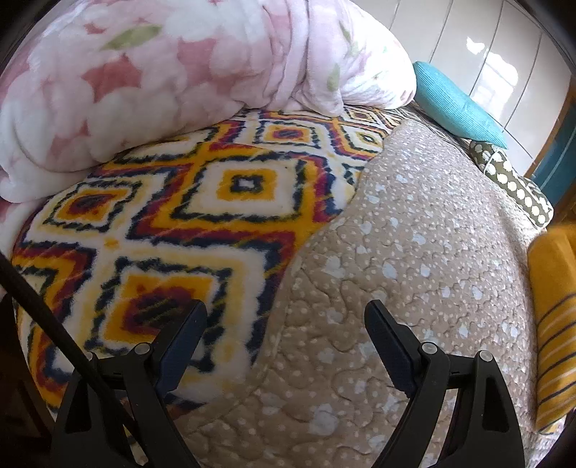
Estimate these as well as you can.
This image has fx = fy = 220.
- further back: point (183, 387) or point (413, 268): point (413, 268)
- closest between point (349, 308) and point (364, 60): point (349, 308)
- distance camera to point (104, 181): 15.6 centimetres
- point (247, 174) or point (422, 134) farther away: point (422, 134)
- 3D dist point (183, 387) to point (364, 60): 43.0 centimetres
